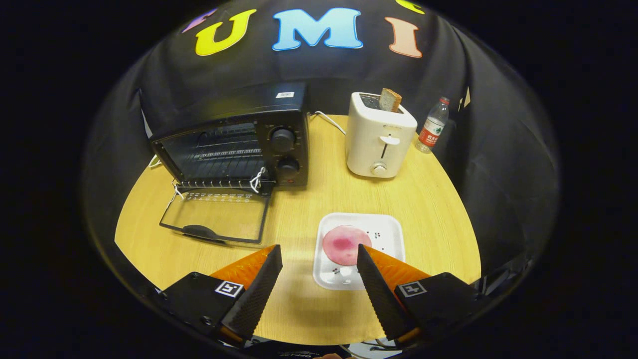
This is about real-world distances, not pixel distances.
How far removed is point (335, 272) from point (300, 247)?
0.075 metres

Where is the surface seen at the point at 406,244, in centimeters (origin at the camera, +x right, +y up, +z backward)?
(15.6, -13.3, -24.9)

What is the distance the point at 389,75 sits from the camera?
487mm

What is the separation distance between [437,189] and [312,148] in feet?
1.263

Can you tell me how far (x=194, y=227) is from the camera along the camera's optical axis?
21.1 centimetres

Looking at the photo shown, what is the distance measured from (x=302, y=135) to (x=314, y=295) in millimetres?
278

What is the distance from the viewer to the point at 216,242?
0.750ft

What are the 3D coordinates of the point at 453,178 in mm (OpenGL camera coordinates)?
(842, 29, -780)

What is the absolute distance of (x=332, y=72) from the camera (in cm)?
49.4

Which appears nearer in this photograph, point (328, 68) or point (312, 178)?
point (312, 178)

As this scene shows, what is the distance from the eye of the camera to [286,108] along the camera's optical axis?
198mm

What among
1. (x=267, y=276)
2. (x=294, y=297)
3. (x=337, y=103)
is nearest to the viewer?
(x=267, y=276)

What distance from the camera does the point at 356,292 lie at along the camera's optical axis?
0.182m

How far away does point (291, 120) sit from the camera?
0.676ft

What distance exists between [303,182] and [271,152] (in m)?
0.101

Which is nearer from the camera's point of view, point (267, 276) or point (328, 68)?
point (267, 276)

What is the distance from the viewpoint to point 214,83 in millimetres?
444

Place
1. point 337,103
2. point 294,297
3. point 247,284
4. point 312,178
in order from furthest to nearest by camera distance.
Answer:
point 337,103
point 312,178
point 294,297
point 247,284

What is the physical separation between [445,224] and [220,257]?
0.470m

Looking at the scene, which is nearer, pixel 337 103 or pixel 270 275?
pixel 270 275

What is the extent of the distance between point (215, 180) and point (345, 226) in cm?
28.5

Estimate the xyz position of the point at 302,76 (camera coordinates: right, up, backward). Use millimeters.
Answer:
(-85, 488, -503)

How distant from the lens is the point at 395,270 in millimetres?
87
